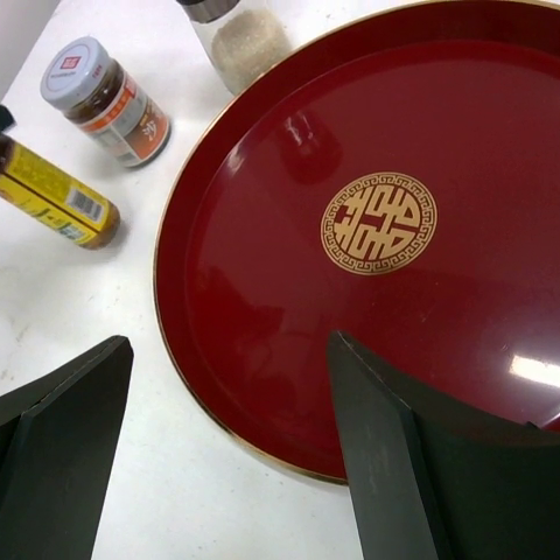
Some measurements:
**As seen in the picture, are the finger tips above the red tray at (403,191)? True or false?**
False.

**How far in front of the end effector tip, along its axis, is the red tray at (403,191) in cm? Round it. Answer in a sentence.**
To be level with the red tray, the gripper must still advance 14 cm.

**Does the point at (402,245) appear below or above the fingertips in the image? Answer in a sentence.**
The point at (402,245) appears above the fingertips in the image.

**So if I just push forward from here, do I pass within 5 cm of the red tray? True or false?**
False

